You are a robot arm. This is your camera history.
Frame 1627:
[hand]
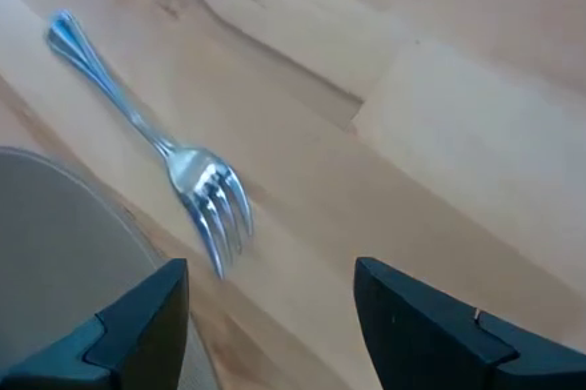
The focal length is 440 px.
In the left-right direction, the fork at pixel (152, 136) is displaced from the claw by 52 mm to the left.
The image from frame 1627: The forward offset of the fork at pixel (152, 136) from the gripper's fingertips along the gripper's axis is 110 mm.
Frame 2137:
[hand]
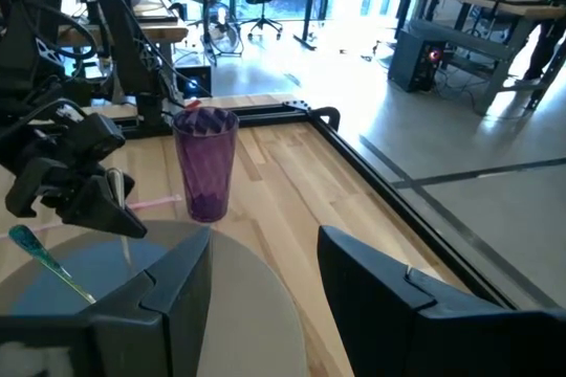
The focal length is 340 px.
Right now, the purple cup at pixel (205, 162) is 351 mm from the gripper tips.
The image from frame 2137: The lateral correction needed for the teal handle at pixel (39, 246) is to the left.
